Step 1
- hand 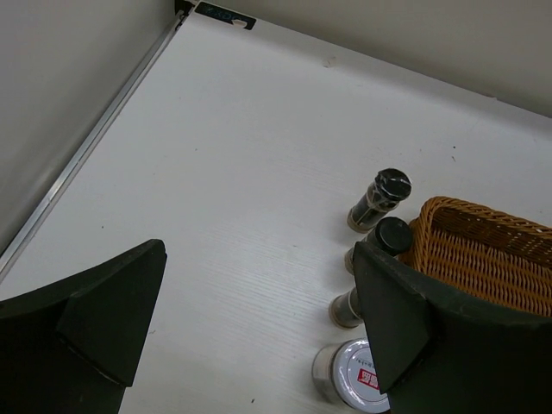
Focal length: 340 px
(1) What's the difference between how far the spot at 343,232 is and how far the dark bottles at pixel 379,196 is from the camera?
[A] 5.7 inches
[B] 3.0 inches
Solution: B
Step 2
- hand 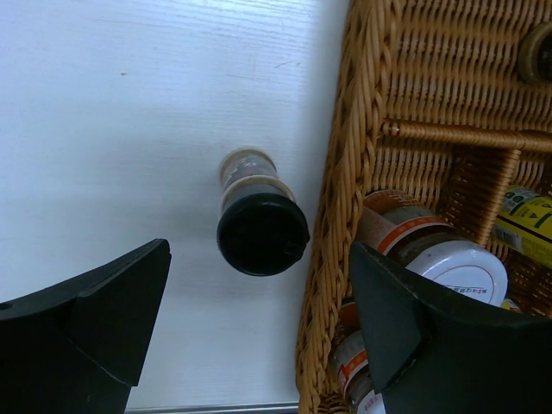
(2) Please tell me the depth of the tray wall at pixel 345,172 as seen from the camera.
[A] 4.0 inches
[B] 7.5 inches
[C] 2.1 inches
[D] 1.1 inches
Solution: B
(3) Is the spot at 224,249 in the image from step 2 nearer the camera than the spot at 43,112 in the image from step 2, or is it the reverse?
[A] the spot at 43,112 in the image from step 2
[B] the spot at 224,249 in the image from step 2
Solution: B
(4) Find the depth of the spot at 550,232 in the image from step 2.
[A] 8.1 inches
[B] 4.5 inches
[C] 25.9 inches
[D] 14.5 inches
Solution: A
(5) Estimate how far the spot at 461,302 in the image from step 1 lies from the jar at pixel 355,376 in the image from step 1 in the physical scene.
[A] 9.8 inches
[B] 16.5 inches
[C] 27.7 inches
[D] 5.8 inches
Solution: A
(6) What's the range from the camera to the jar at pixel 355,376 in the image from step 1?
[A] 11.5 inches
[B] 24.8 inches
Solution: A
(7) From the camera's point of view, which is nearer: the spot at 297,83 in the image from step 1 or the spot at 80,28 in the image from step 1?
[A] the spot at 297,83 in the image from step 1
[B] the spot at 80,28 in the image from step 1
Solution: B
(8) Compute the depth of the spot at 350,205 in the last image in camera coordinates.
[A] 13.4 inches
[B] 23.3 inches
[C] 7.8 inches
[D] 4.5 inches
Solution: C
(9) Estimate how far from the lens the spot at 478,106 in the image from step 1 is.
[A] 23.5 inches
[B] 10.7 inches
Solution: A
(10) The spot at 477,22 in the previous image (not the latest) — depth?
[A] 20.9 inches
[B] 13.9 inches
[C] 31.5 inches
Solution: A
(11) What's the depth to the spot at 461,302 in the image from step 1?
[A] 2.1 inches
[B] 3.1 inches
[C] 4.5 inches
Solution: B
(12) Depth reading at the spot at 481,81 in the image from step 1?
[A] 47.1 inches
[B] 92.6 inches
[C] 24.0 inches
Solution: C
